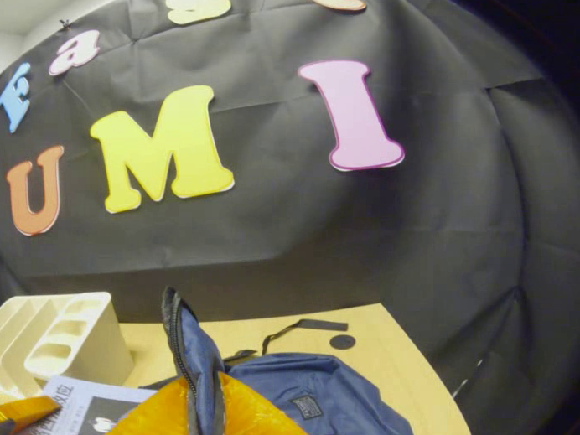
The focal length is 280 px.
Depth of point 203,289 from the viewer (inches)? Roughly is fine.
24 inches
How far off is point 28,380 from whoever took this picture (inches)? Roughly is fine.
9 inches
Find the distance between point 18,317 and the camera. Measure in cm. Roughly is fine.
32 centimeters
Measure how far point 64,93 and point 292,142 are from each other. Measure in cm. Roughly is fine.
75 centimeters
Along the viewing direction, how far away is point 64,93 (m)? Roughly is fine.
0.59 meters
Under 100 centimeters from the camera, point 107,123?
yes
